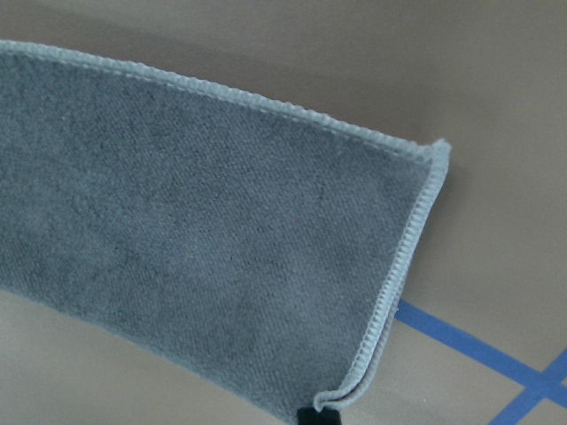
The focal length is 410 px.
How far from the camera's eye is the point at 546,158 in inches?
5.88

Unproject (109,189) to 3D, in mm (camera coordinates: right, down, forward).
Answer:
(-76, -10, 178)

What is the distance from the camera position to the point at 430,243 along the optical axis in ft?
0.547

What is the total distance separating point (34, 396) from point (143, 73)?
0.218 metres

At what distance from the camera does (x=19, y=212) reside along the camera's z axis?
0.187m

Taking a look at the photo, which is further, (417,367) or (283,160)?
(417,367)

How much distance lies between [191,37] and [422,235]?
0.121m

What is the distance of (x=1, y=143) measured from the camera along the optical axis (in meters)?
0.182

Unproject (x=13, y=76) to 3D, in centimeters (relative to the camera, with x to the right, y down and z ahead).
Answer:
(-11.4, -5.7, 17.2)

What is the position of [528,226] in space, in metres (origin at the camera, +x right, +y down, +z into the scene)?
(0.095, 0.006, 0.158)

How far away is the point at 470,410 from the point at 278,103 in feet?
0.539

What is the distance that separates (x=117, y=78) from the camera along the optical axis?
0.166m

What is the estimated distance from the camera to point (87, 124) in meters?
0.173

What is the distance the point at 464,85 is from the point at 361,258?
74 millimetres

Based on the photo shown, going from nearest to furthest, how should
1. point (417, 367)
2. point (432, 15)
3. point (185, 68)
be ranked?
point (432, 15), point (185, 68), point (417, 367)

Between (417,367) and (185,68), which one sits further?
(417,367)

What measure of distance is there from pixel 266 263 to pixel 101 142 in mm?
87

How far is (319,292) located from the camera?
16.3cm

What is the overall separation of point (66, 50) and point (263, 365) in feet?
0.500

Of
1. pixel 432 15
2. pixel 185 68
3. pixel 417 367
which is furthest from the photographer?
pixel 417 367

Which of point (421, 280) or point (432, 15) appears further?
point (421, 280)

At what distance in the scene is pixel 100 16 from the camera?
16.2 centimetres

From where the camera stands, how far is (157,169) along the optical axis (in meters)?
0.173
